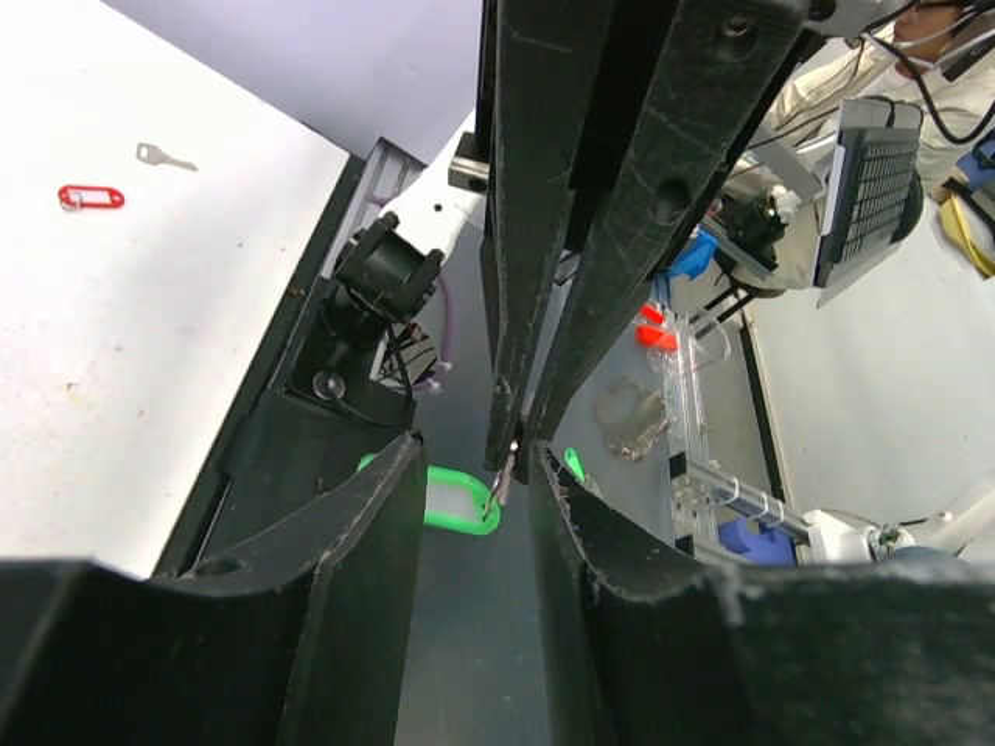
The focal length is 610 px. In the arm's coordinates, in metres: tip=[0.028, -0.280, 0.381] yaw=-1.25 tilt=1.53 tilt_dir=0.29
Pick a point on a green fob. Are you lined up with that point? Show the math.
Green fob: pixel (462, 508)
Where the gripper would land if lowered vertically: (165, 679)
Offset right in the image: about 0.014 m
Offset up in the image: about -0.002 m
Image right, in the arm's axes = (cos(yaw), sin(yaw)) = (cos(-1.25), sin(-1.25)) = (0.315, -0.949)
Image up, in the arm's axes = (-sin(yaw), cos(yaw)) = (0.949, 0.315)
Move = offset right * image right + offset up * image up = 0.014 * (0.315, -0.949) + (-0.002) * (0.949, 0.315) = (0.003, -0.014) m
New position = tip + move = (0.028, -0.280) + (0.003, -0.014) = (0.031, -0.294) m
Distance to move = sqrt(0.003^2 + (-0.014)^2) = 0.014 m
Lined up (within 0.02 m)? 0.014 < 0.02, so yes
